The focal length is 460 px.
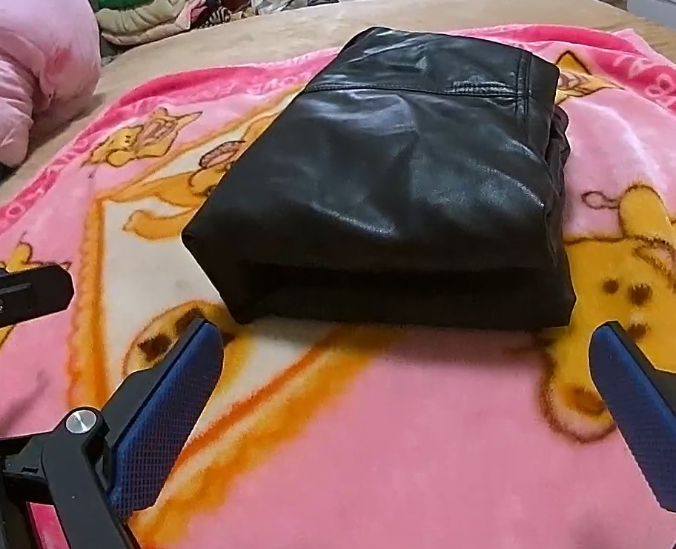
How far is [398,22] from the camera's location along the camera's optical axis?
103.1 centimetres

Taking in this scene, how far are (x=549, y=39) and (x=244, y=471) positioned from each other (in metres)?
0.74

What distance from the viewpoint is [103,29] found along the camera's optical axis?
1.84m

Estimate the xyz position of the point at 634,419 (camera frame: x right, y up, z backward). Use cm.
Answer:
(6.1, -3.4, -7.9)

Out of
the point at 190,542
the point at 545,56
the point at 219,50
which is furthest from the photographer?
the point at 219,50

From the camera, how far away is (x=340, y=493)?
0.581 ft

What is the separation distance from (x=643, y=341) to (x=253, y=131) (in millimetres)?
502

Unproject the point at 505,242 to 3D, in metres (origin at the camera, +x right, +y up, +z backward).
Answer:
(0.070, 0.012, -0.182)

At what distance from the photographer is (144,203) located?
1.479 ft

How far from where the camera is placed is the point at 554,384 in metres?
0.19

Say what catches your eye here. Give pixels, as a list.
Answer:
- beige bed (485,10)

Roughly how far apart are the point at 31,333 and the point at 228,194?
209 millimetres

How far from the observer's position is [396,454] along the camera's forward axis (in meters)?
0.19

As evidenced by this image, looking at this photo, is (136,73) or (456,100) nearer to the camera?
(456,100)

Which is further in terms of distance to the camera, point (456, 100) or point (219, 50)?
point (219, 50)

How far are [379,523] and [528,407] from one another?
0.08 meters

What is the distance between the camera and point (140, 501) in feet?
0.24

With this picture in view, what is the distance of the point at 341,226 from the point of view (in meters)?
0.22
